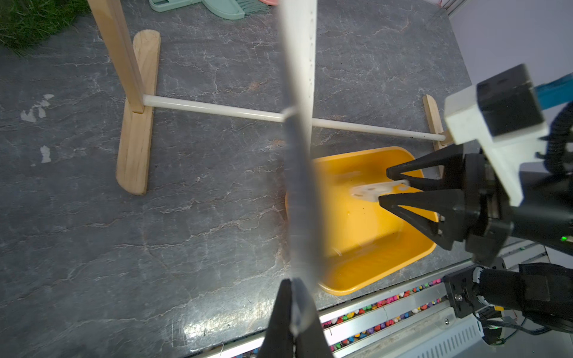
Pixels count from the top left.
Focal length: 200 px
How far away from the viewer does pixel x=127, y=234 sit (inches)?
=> 9.3 inches.
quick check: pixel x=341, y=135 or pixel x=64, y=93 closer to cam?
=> Pixel x=64, y=93.
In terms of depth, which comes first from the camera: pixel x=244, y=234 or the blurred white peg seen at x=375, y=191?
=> The blurred white peg seen at x=375, y=191.
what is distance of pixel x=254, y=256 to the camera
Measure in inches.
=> 11.0 inches.
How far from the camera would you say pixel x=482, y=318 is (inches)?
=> 15.7 inches.
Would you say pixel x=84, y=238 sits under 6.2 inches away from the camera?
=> Nope.
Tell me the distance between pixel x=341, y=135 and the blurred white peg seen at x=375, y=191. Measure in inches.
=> 7.0 inches.
